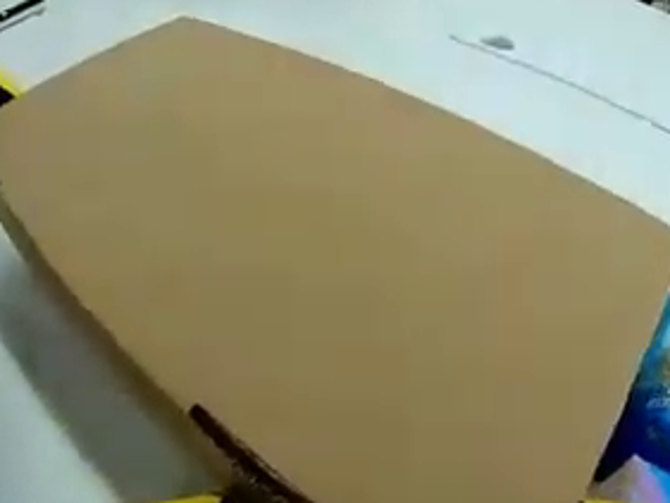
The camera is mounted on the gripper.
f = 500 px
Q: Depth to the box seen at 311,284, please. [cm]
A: About 12.8 cm
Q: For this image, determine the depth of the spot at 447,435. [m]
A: About 0.101 m
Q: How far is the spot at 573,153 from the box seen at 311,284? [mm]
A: About 292 mm
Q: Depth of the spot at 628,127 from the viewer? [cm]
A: About 37.8 cm
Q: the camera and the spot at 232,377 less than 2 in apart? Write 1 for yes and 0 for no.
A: 0
